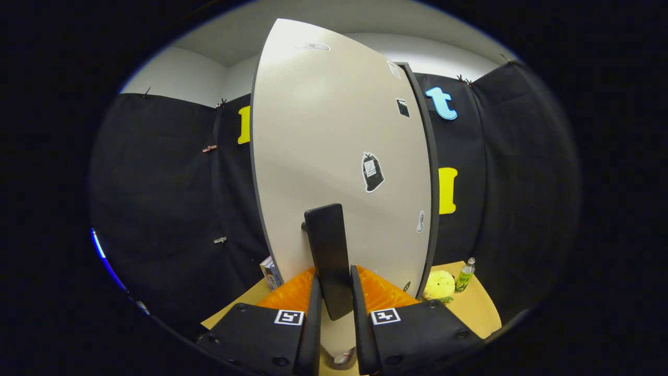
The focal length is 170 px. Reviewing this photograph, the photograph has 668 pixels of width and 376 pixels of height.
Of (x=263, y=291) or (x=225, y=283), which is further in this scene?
(x=225, y=283)

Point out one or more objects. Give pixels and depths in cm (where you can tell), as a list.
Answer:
- green bottle (465, 275): 46.5 cm
- pale shoe cabinet door (323, 146)
- yellow plush toy (439, 286): 47.6 cm
- dark door handle (329, 256)
- box (270, 272): 57.5 cm
- tabletop (477, 308)

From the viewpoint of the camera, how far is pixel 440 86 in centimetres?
71.6

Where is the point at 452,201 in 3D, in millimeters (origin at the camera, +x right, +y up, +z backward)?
(654, -46, -828)

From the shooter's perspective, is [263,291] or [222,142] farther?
[222,142]

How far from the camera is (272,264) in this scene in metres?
0.575

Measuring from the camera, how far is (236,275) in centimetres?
89.3

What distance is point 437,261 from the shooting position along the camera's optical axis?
896 millimetres

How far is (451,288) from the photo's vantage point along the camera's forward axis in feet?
1.482

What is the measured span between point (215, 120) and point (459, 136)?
1.581 metres

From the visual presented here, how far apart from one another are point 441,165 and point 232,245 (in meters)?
1.367

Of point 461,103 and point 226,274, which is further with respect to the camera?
point 226,274

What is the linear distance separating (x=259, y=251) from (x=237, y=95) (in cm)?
122.5

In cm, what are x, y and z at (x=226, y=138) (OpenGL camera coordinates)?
(-71.9, 41.3, -87.2)

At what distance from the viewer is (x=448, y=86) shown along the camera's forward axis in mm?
703

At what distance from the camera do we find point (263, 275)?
2.966 feet

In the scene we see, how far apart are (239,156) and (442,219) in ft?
4.136

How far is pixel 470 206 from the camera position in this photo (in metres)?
0.806
